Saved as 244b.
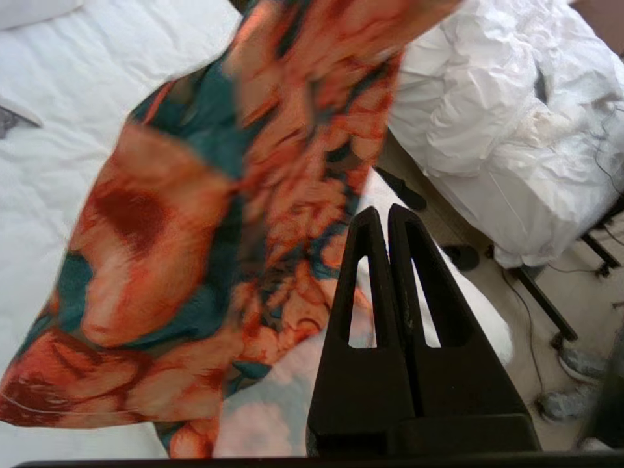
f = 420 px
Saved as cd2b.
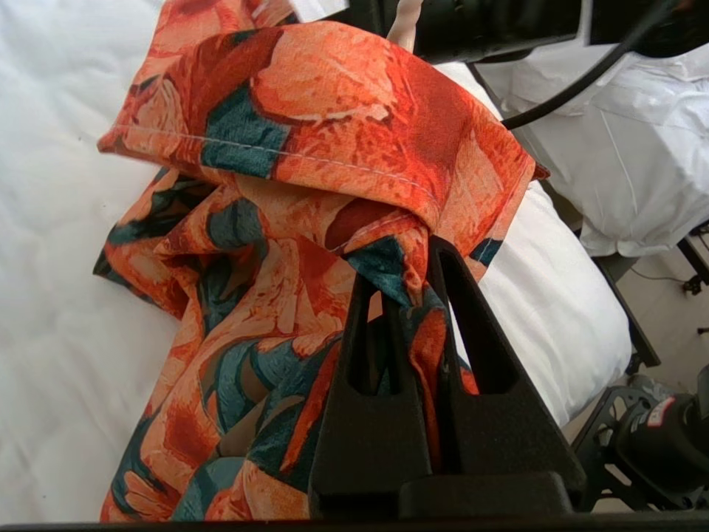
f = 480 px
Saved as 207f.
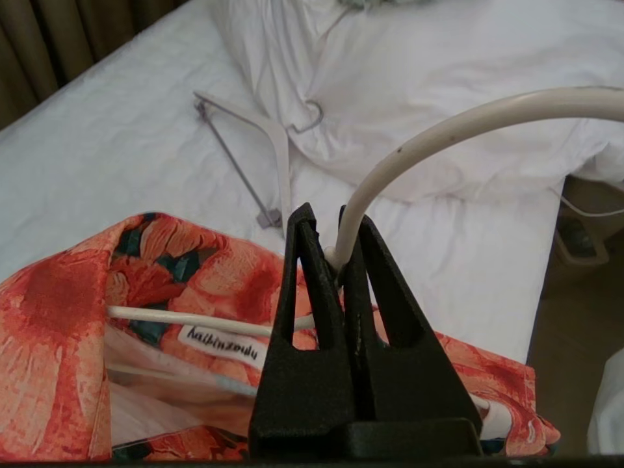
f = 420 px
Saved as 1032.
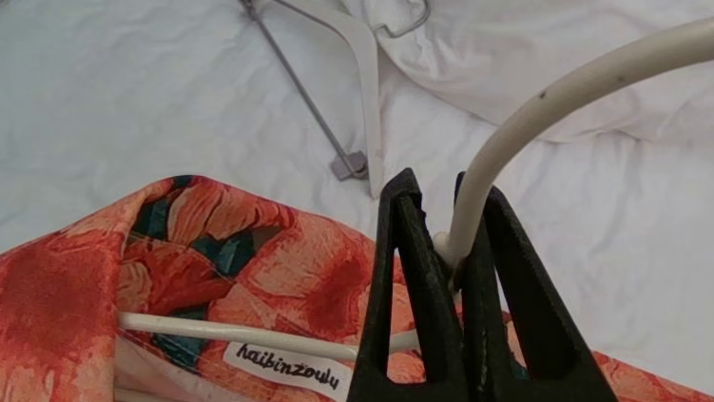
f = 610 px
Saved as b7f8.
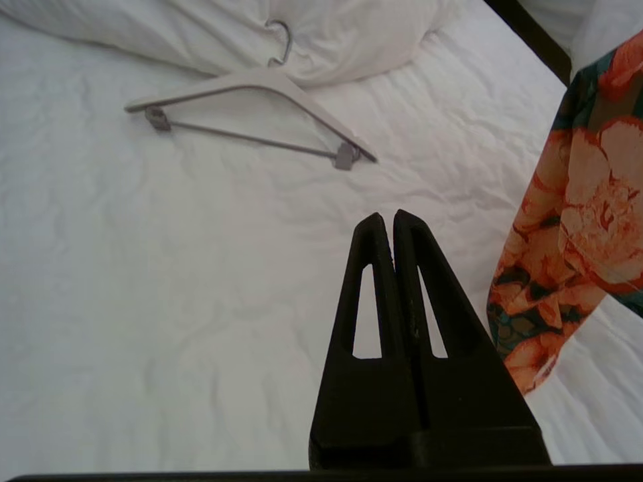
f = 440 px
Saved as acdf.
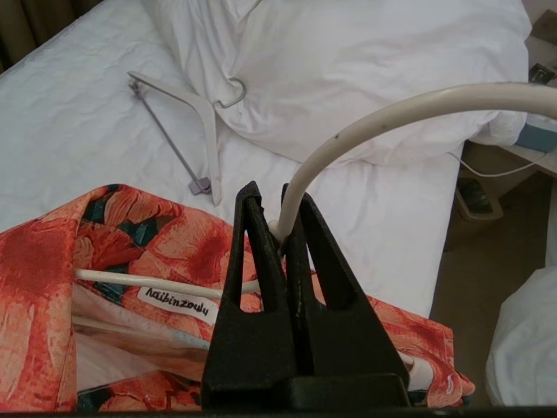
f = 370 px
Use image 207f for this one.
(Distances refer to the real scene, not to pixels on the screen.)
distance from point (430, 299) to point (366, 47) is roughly 20.7 inches
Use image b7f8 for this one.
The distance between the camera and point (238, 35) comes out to 31.0 inches.
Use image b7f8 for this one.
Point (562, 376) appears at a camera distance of 22.0 inches.
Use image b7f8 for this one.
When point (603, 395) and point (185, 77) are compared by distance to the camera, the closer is point (603, 395).
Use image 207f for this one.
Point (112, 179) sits 34.0 inches from the camera.
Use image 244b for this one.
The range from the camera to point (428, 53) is 47.4 inches.
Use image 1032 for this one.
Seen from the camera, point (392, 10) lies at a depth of 36.5 inches.
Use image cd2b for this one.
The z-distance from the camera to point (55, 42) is 16.3 inches.
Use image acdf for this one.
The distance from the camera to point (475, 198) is 58.8 inches.
